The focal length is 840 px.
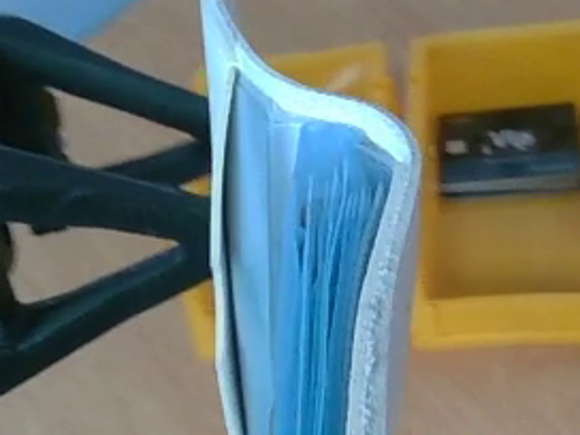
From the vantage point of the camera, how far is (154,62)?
2.162 feet

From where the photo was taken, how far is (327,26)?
2.082ft

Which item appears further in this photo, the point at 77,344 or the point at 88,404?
the point at 88,404

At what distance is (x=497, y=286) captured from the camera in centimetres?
49.0

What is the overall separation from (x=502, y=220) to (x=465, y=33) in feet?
0.373

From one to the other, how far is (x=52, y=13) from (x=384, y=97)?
1.258 feet

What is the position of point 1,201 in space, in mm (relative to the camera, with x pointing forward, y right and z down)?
(184, -62, -3)

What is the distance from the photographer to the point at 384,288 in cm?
8.8

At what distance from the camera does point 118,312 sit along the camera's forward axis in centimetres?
20.6

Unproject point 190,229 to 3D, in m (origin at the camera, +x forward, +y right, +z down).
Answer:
(0.200, -0.023, 0.003)

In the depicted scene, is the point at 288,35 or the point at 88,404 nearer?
the point at 88,404

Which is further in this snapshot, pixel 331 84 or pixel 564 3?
pixel 564 3

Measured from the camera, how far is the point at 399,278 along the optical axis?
3.53 inches

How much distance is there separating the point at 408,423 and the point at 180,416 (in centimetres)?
13.8

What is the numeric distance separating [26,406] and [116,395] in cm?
6.2

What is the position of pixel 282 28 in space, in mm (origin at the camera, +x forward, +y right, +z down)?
(645, -5, -141)

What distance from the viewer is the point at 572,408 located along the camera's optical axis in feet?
1.454

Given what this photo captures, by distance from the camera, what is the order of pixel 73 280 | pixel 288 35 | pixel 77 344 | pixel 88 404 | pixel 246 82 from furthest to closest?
pixel 288 35 > pixel 73 280 > pixel 88 404 > pixel 77 344 > pixel 246 82

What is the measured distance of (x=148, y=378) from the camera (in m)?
0.519

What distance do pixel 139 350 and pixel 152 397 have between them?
0.034 m

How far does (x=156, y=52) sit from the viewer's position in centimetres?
66.5

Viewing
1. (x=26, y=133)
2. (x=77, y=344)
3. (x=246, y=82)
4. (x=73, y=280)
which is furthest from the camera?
(x=73, y=280)

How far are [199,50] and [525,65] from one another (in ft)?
0.855
